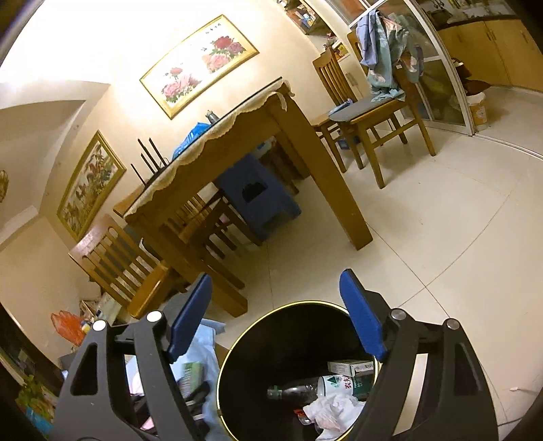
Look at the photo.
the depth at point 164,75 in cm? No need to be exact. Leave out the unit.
168

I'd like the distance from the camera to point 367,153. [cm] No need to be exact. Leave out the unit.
103

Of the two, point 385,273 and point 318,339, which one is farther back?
point 385,273

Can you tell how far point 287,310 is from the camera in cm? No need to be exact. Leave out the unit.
31

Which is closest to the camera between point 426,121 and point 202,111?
point 426,121

